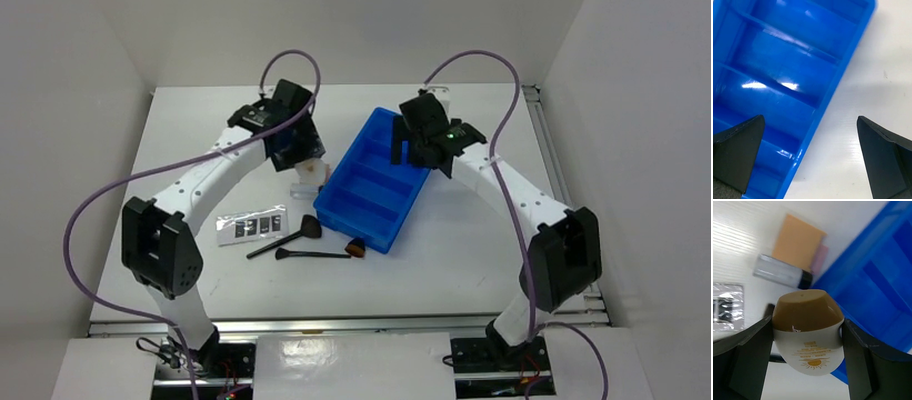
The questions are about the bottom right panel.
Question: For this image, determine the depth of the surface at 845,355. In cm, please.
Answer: 12.6

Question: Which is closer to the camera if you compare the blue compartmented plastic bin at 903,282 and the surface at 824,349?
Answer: surface at 824,349

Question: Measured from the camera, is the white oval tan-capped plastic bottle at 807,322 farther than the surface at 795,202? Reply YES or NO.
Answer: NO

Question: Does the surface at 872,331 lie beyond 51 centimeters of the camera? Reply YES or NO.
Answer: NO

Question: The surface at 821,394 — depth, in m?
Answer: 0.404

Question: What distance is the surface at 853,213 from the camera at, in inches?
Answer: 11.6

